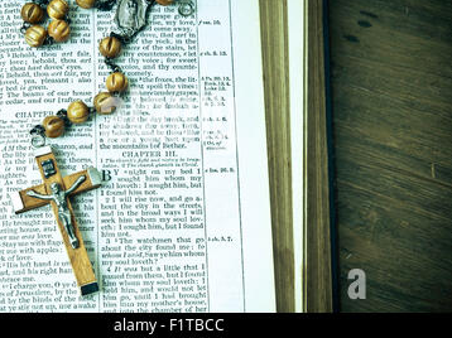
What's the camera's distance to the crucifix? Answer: 25.4 cm
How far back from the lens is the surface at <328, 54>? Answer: 25.1 cm
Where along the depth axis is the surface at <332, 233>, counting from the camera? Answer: 24.6 cm
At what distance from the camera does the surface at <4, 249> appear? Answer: 25.7 cm
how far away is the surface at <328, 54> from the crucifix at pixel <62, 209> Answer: 9.7 cm
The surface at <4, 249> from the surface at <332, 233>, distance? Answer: 10.4 cm
